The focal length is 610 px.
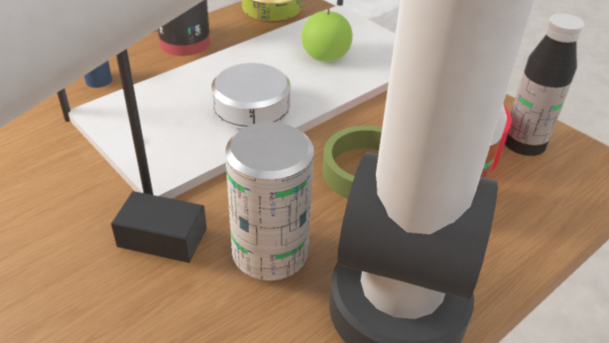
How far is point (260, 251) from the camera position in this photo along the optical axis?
48.5cm

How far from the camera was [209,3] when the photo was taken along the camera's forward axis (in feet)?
8.961

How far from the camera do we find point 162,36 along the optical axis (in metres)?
0.771

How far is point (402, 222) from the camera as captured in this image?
0.387 m

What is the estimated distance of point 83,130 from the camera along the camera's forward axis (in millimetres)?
644

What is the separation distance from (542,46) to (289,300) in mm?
335

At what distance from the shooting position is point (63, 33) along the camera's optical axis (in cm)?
19.5

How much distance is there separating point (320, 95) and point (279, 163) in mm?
275

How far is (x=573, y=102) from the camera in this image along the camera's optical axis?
2.233 meters

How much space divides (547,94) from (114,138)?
1.423ft

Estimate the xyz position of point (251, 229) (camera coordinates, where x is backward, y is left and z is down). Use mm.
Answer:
(-471, 41, 45)

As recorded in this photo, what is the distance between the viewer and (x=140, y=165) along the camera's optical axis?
53.2cm

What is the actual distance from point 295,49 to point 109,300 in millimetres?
412

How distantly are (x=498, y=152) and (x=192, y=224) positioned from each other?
30.9cm

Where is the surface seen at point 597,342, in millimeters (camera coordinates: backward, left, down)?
(-1477, -693, 405)

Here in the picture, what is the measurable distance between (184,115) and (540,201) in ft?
1.231

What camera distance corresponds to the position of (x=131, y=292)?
0.500 meters

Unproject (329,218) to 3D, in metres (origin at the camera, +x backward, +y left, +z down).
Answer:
(-0.571, -0.023, 0.044)
